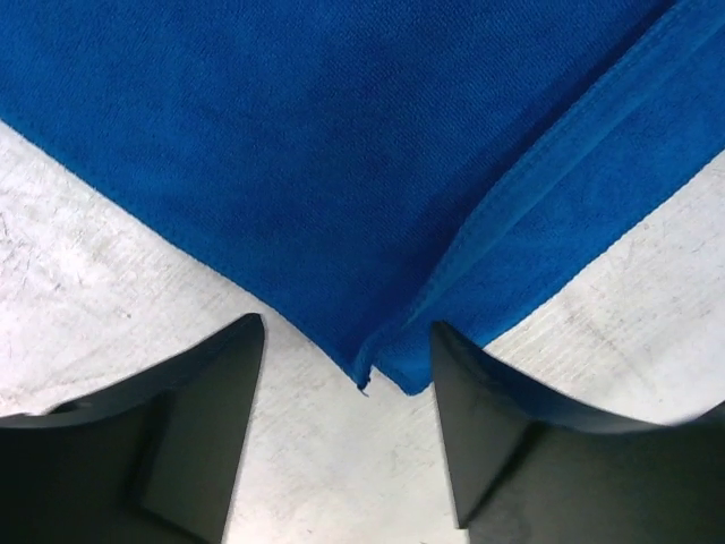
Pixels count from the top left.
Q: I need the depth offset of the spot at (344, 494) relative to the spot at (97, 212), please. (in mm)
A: 72 mm
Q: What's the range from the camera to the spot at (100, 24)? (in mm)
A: 127 mm
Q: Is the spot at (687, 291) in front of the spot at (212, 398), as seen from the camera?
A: no
